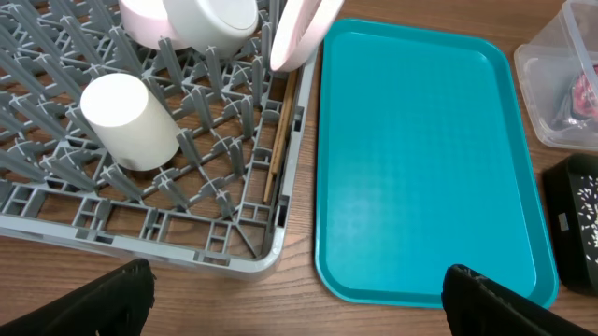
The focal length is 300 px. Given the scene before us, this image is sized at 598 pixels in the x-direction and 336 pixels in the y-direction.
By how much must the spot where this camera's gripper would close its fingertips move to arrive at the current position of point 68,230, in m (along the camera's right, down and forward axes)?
(-0.182, 0.015, 0.143)

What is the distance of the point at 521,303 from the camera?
6.8cm

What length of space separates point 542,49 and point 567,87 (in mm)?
84

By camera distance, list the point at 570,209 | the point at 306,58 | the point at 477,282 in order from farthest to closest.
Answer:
the point at 570,209
the point at 306,58
the point at 477,282

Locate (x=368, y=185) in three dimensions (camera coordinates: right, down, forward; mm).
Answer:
(89, 21, 395)

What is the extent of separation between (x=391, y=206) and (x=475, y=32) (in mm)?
371

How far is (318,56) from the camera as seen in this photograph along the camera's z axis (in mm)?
459

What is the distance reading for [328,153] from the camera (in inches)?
15.82

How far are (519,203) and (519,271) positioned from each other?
0.092 metres

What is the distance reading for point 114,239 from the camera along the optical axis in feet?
0.788

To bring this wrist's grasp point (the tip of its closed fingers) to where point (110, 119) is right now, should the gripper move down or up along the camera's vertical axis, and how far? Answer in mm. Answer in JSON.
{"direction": "up", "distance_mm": 77}

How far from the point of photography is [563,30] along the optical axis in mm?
418

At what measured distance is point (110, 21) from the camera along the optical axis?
0.392 meters

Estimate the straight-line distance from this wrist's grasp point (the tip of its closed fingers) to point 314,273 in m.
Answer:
0.268

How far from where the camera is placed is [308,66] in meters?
0.326

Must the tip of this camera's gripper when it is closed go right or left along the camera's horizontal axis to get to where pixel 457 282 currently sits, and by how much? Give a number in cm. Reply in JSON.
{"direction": "right", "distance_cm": 4.7}

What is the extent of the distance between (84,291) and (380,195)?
0.357 meters

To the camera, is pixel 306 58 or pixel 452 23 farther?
pixel 452 23

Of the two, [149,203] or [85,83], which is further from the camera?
[85,83]

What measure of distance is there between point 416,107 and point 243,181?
275 millimetres

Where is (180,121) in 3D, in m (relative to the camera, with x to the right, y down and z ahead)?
(-0.155, -0.062, 0.395)

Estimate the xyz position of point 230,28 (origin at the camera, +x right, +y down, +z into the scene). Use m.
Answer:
(-0.080, -0.161, 0.345)

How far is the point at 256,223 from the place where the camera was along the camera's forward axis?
0.346 meters

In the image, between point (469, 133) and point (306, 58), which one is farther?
point (469, 133)

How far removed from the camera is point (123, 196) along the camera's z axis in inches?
13.76

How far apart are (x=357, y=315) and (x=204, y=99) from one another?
0.963 feet

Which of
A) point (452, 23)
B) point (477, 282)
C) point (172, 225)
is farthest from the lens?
point (452, 23)
